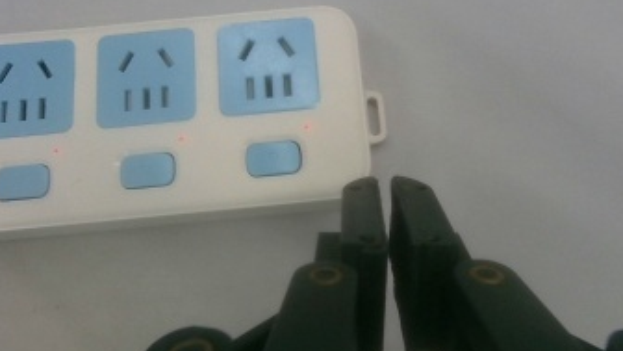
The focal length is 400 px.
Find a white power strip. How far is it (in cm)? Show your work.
Position in the image: (134, 123)
Opposite edges: (156, 23), (173, 219)
Size in the image = √((173 - 156)² + (219 - 23)²) = 197 px
Real size ≈ 7.0 cm
Distance = focal length × real size / size in the image = 400 × 7.0 / 197 = 14.2 cm
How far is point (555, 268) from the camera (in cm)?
15.7
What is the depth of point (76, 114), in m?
0.136
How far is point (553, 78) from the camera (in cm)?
17.0
